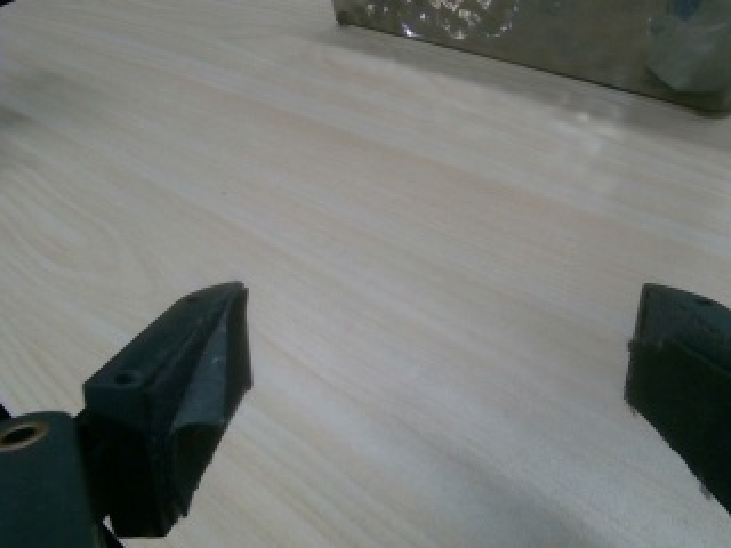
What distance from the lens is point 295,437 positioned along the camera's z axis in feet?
0.52

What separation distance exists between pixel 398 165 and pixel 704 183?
133mm

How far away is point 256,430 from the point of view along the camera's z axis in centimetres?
16.2

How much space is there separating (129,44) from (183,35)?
0.04 meters

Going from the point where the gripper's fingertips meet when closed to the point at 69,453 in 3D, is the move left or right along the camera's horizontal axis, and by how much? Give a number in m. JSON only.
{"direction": "left", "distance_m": 0.049}

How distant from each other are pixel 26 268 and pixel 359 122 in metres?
0.18

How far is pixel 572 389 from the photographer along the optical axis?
15.3 centimetres

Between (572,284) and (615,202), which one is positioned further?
(615,202)

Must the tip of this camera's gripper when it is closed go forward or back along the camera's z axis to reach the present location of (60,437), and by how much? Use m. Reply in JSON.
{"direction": "back", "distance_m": 0.050}

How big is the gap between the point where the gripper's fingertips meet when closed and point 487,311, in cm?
7.2

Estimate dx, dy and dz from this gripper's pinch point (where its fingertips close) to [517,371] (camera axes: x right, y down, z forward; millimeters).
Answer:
(35, 25, 48)

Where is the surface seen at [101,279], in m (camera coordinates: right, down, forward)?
(-0.114, 0.002, 0.221)

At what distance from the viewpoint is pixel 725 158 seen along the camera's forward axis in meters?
0.21

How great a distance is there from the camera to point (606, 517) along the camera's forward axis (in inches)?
5.04

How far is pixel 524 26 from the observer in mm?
256

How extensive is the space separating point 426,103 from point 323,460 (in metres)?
0.20

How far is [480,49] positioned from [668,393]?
252mm

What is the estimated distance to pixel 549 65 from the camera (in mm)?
262

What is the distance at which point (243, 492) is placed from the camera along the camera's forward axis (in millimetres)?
150

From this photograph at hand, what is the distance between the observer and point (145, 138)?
29.4 centimetres

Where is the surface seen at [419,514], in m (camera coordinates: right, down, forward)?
(0.015, 0.067, 0.137)

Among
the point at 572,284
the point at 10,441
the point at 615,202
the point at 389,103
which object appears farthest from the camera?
the point at 389,103

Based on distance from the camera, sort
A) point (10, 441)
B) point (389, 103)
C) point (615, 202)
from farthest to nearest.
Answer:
point (389, 103), point (615, 202), point (10, 441)

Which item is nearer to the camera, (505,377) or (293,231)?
(505,377)

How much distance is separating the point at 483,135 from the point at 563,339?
0.399 ft

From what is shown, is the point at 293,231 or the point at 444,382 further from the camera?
the point at 293,231

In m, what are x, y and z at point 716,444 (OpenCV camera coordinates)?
(0.054, 0.026, 0.073)
